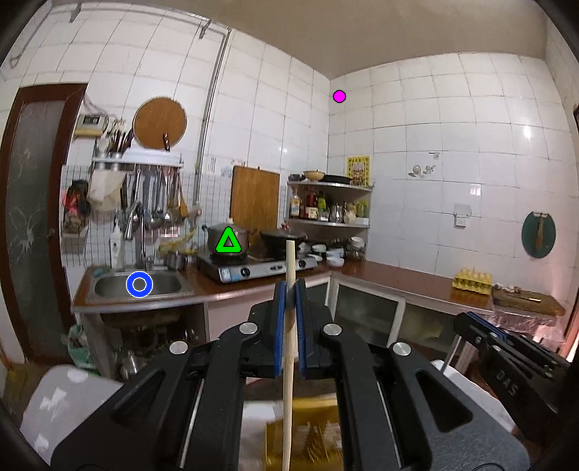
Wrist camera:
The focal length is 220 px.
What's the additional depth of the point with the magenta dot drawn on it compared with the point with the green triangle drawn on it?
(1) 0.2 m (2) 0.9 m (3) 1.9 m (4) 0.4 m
(2) 0.9 m
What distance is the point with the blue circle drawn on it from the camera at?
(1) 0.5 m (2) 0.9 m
(2) 0.9 m
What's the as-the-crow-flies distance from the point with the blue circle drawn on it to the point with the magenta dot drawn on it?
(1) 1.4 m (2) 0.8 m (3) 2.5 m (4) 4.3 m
(3) 2.5 m
